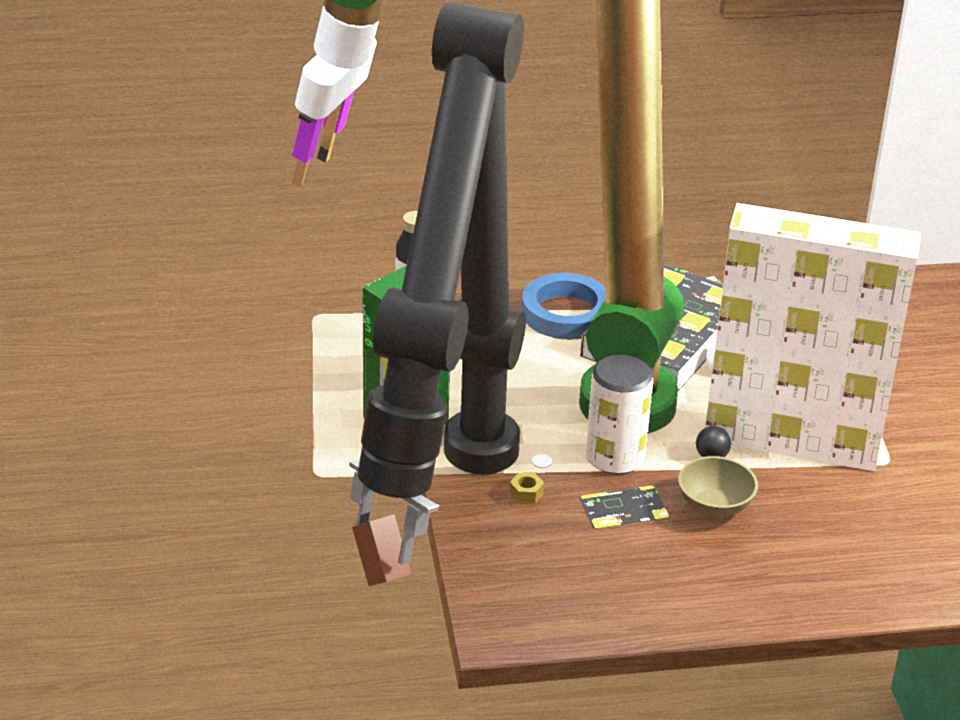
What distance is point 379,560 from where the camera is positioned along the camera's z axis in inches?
73.34

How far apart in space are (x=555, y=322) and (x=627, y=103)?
0.421m

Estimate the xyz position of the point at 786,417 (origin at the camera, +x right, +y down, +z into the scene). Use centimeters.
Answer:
(34.2, 6.4, 219.6)

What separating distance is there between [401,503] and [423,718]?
0.498 meters

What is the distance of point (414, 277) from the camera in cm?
178.7

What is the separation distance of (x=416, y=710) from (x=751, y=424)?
3.224 ft

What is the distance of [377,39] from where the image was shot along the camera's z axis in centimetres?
474.4

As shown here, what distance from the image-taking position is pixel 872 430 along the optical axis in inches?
85.71

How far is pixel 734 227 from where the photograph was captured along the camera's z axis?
2073 mm

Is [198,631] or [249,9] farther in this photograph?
[249,9]

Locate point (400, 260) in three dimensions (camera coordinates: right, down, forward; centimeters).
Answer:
(-9.6, -12.0, 237.9)

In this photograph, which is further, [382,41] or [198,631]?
[382,41]

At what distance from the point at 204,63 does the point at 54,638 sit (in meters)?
1.908

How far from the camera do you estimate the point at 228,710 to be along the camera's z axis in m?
2.972

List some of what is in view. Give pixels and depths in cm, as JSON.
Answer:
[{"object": "nut", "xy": [526, 488], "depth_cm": 214.2}, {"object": "box", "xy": [809, 334], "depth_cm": 212.5}]

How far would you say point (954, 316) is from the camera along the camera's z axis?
2.463 metres

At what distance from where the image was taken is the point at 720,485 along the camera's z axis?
2.172 meters

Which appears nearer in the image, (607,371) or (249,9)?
(607,371)
